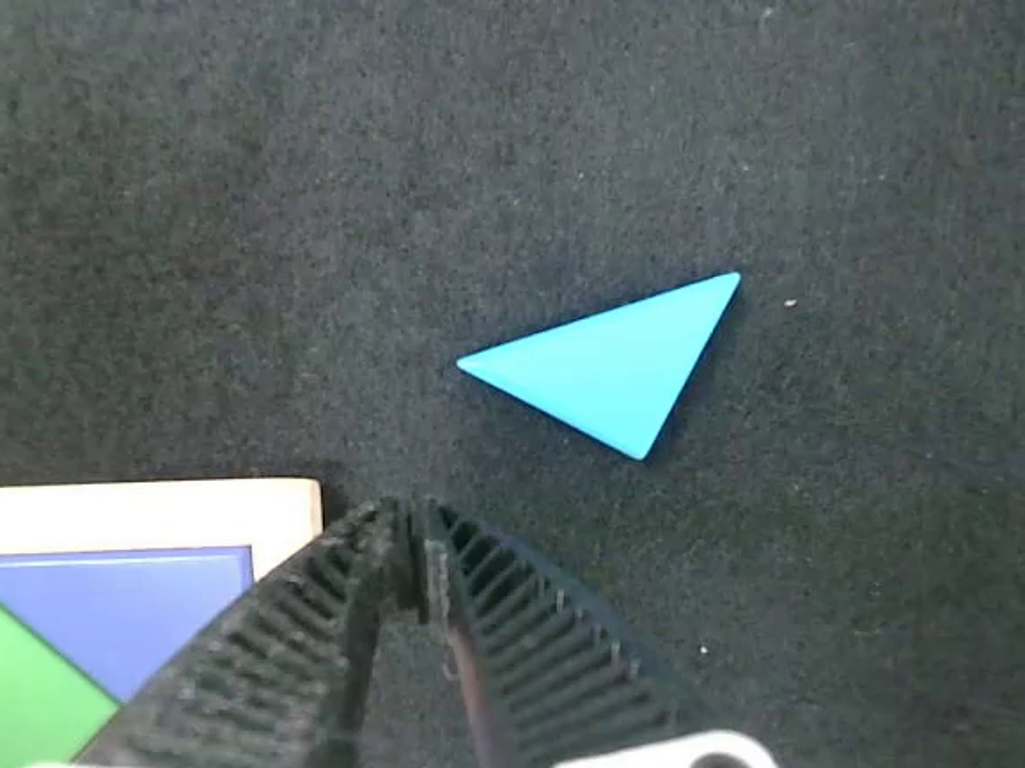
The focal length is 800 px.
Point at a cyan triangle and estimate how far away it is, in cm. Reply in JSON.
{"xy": [610, 364], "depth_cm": 13.4}
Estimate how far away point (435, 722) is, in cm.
14.7
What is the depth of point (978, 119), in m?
0.133
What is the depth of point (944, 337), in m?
0.137
